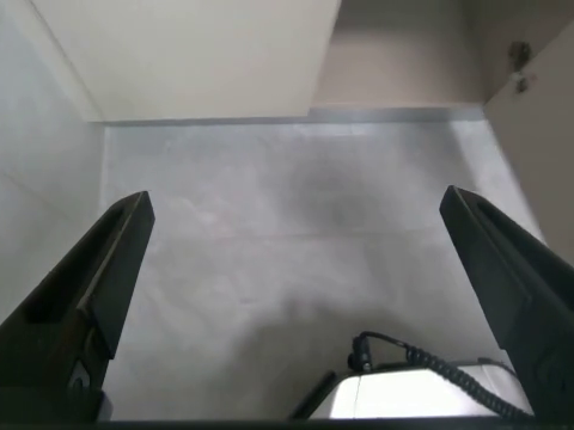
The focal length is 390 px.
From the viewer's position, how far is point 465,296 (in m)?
0.83

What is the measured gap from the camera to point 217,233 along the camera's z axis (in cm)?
80.5

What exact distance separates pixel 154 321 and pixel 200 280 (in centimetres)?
11.7

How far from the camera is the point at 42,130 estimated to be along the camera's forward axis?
1.802 ft

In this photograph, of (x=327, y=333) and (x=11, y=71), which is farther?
(x=327, y=333)

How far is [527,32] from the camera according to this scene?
2.322 feet

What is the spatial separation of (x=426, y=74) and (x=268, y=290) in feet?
1.82

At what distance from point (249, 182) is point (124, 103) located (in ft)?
0.96

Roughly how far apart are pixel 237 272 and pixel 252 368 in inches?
7.33

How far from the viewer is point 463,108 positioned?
0.84 m

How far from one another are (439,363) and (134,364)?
53.0cm

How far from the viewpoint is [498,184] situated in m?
0.91

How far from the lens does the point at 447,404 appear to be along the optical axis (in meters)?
0.52

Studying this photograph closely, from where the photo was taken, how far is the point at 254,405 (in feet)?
2.35

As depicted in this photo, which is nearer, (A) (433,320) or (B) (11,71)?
(B) (11,71)

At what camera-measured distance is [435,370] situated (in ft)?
1.74

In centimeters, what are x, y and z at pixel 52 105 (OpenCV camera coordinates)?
(-36.0, -16.8, 58.0)

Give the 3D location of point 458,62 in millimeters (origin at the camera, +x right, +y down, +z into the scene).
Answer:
(364, -324, 843)

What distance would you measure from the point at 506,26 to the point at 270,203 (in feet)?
1.87

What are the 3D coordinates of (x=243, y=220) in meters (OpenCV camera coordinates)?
(-0.093, 0.011, 0.820)

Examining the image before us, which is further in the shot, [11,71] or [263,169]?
[263,169]
